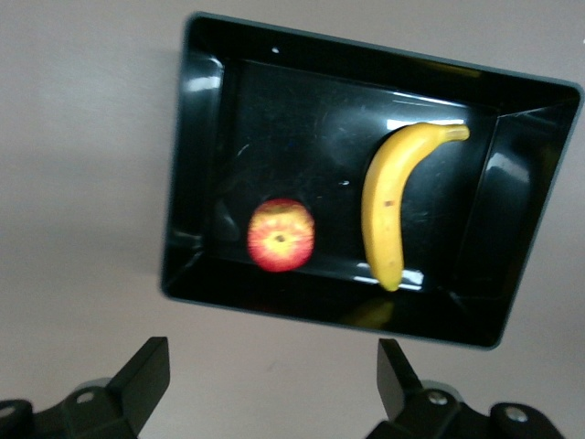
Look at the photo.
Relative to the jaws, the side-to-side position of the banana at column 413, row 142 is 12.5 cm right.
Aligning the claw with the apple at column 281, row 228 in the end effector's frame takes 0.4 cm left and 4.3 cm up.
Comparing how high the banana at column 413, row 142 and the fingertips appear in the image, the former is higher.
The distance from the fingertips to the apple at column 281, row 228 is 18.1 cm.
